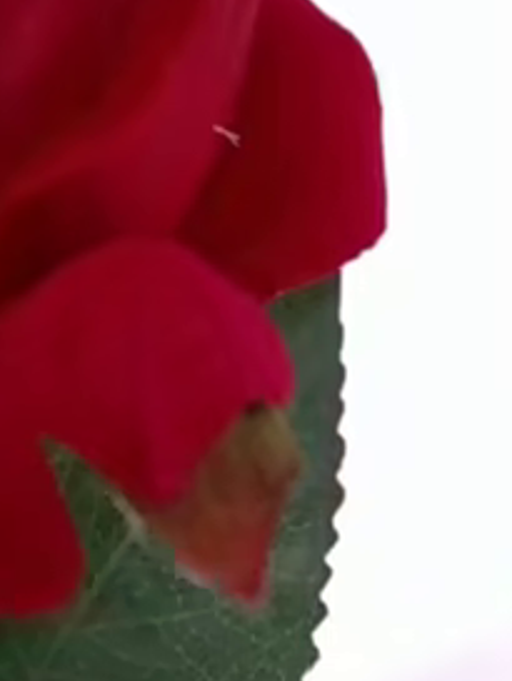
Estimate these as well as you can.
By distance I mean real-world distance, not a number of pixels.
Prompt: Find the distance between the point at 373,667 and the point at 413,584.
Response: 24 mm.

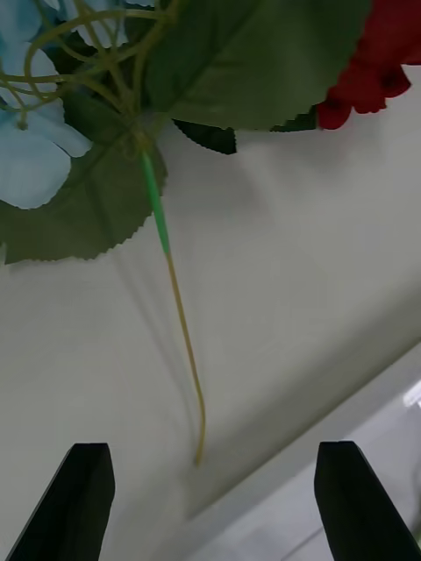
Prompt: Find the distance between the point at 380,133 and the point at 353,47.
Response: 96 mm.

